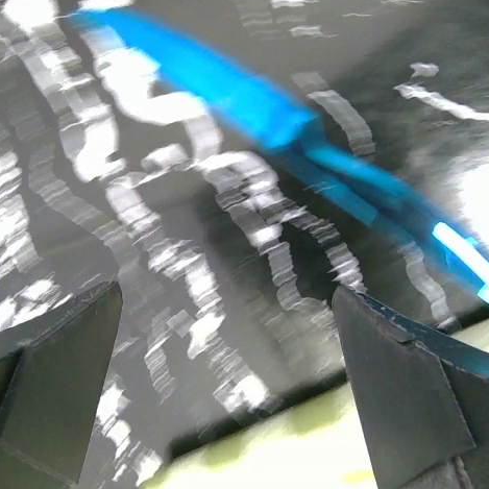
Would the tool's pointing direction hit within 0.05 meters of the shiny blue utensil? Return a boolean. True
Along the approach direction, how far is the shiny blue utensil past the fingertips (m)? 0.065
